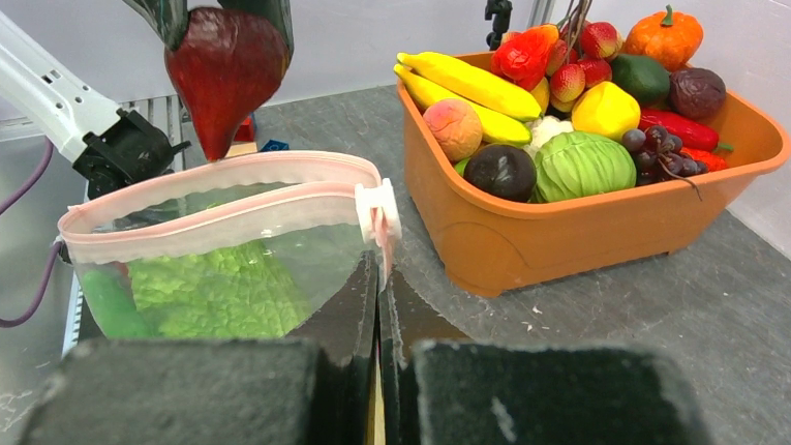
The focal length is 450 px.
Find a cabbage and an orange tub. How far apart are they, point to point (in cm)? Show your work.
Cabbage: at (584, 165), depth ~ 39.1 cm
Orange tub: at (512, 245), depth ~ 42.3 cm
Difference across the image ~ 9.2 cm
Depth difference = 42.3 - 39.1 = 3.2 cm
Distance = sqrt(difference across the image**2 + depth difference**2) = sqrt(9.2**2 + 3.2**2) = 9.7 cm
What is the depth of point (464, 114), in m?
0.449
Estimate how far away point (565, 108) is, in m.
0.511
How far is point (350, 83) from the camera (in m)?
0.882
